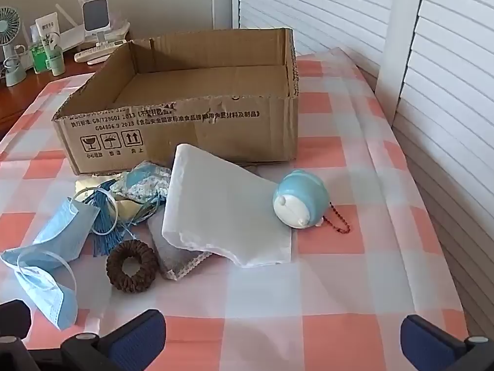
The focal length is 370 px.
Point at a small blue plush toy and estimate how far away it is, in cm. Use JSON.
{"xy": [300, 198], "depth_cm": 28.6}
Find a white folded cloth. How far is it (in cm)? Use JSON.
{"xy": [228, 209], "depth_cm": 29.3}
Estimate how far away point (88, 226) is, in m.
0.288
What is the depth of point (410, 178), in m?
0.374
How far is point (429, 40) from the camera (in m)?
0.384
